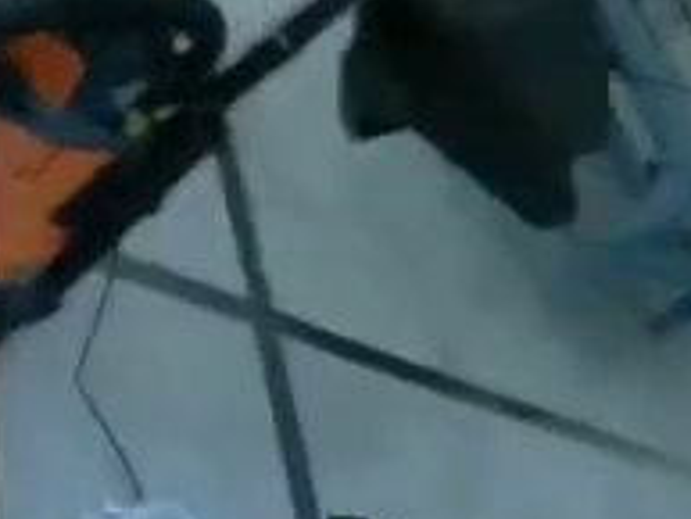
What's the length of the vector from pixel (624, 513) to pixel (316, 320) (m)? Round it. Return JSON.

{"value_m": 1.00}

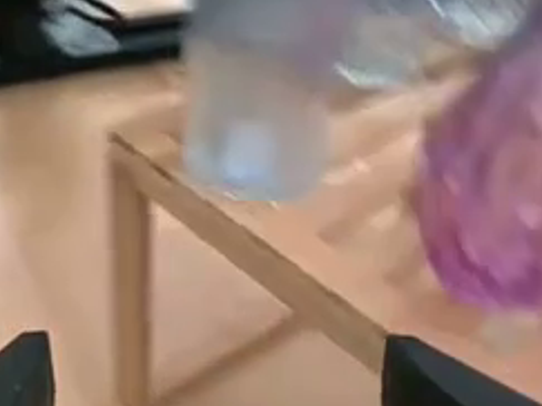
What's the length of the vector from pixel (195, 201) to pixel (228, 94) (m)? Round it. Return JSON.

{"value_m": 0.04}

